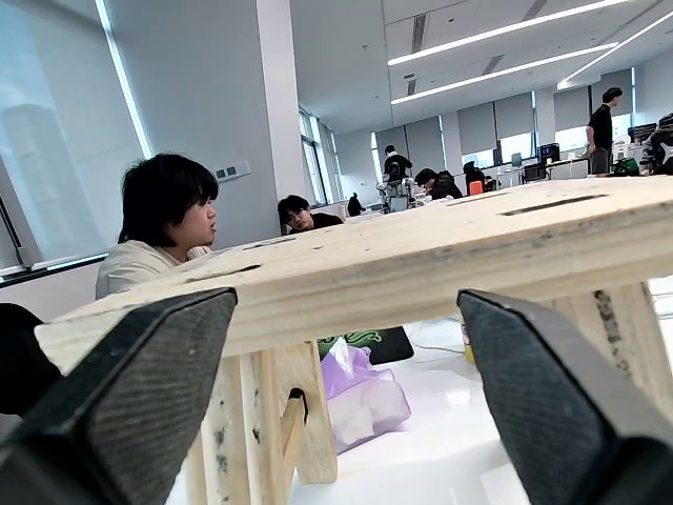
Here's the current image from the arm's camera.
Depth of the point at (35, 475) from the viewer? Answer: 0.043 metres
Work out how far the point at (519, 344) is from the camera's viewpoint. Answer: 0.065 metres
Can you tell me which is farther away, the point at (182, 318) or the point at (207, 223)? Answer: The point at (207, 223)
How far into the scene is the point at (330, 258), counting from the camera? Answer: 0.114 metres
